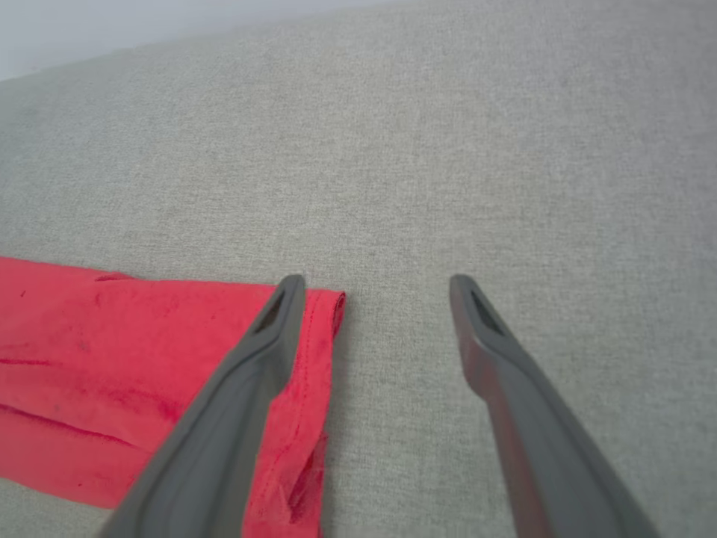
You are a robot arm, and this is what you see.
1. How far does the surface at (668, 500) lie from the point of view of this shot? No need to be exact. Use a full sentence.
The range from the camera to the surface at (668, 500) is 14 cm.
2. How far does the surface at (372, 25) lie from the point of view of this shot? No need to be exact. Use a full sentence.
The range from the camera to the surface at (372, 25) is 31 cm.
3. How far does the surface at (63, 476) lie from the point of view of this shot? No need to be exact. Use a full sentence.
The range from the camera to the surface at (63, 476) is 20 cm.
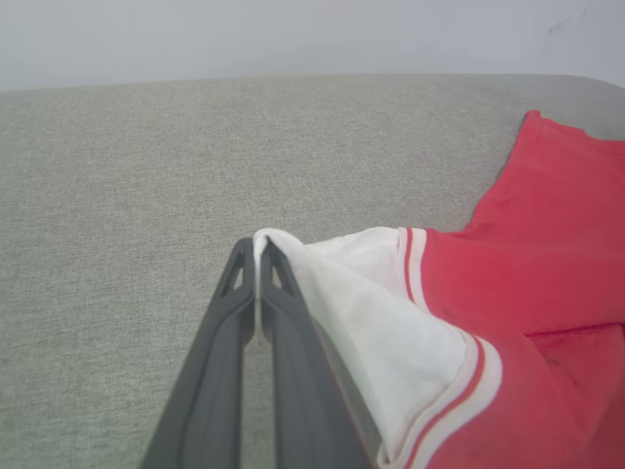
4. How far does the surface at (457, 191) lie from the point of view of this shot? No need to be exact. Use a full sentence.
The range from the camera to the surface at (457, 191) is 27 cm.
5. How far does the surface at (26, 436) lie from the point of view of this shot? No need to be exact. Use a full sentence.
The range from the camera to the surface at (26, 436) is 13 cm.
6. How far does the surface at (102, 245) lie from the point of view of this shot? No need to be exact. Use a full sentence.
The range from the camera to the surface at (102, 245) is 19 cm.
